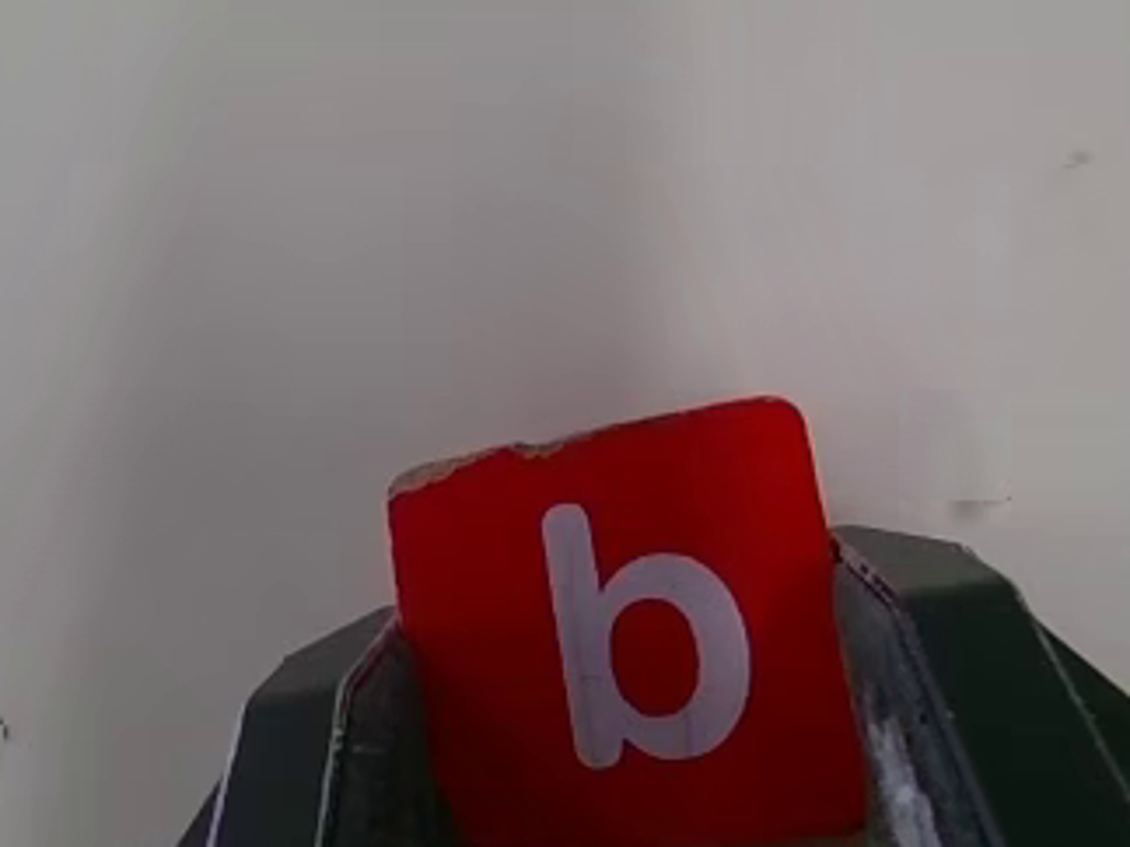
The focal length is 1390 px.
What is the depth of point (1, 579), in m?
0.130
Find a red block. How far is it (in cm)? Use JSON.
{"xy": [617, 589], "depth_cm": 9.9}
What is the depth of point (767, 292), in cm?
12.1
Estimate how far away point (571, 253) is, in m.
0.127
